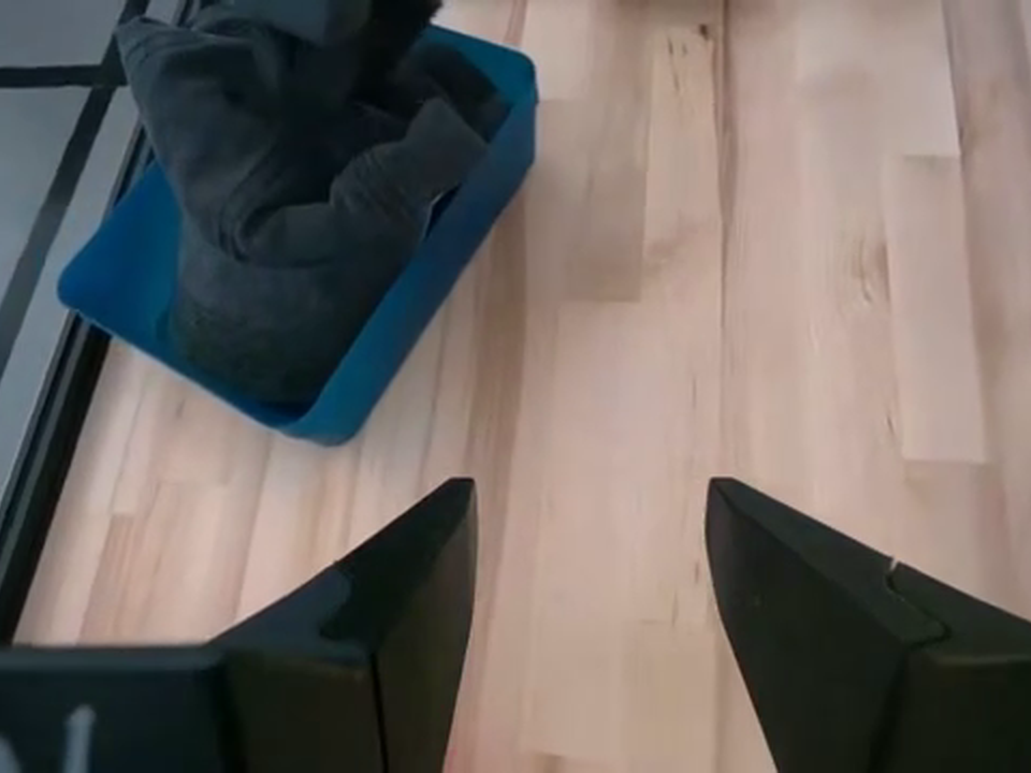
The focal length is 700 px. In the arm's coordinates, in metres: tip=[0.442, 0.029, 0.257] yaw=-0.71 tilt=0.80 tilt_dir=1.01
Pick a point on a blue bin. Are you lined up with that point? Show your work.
Blue bin: at (119, 278)
Going straight down, the gripper lands at: (634, 653)
Error right in the image: about -0.301 m
Error up in the image: about 0.218 m
Image right, in the arm's axes = (cos(yaw), sin(yaw)) = (cos(-0.71), sin(-0.71)) = (0.758, -0.652)
Image up, in the arm's axes = (-sin(yaw), cos(yaw)) = (0.652, 0.758)
Move = error right * image right + error up * image up = -0.301 * (0.758, -0.652) + 0.218 * (0.652, 0.758) = (-0.086, 0.361) m
Goal = tip + move = (0.442, 0.029) + (-0.086, 0.361) = (0.356, 0.390) m
Distance to move = sqrt((-0.086)^2 + 0.361^2) = 0.371 m
Lined up (within 0.02 m)? 0.371 >= 0.02, so no
